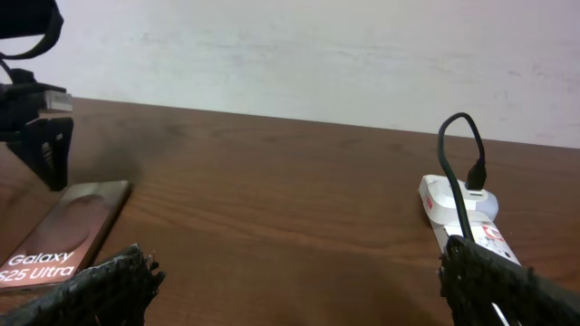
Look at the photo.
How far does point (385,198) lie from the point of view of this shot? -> Depth: 15.4 in.
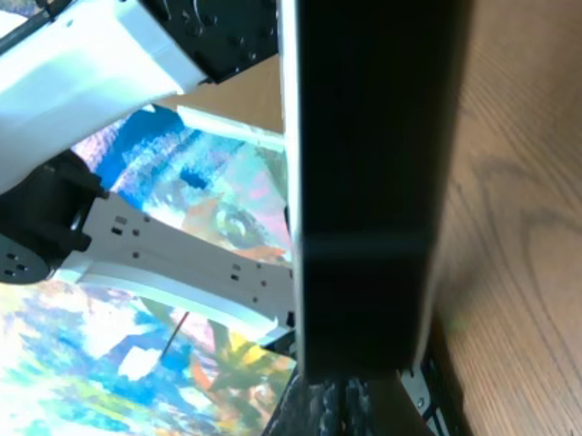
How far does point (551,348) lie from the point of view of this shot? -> Depth: 13.0 in.
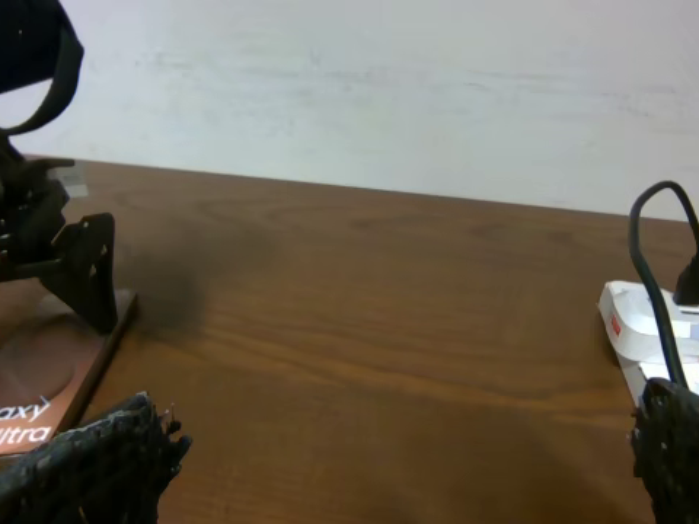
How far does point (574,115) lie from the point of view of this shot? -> Depth: 19.5 in.
